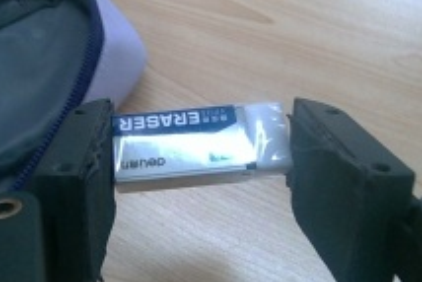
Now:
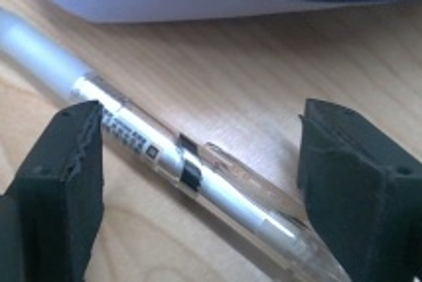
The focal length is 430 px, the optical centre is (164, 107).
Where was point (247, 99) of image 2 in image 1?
out of view
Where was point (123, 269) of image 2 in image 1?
out of view
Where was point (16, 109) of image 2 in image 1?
out of view
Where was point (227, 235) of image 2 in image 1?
out of view
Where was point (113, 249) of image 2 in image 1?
out of view
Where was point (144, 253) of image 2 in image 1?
out of view
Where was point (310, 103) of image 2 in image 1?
on the gripper
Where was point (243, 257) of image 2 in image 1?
out of view
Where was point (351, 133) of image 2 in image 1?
on the gripper
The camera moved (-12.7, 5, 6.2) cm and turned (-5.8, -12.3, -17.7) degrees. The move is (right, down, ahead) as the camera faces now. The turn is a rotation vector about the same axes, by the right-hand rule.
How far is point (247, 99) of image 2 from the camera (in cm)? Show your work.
Same point in image 1: out of view, so can't triangulate
Depth by eye ≈ 12.0 cm
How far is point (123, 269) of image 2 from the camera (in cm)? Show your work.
Same point in image 1: out of view, so can't triangulate
Depth by eye ≈ 10.0 cm
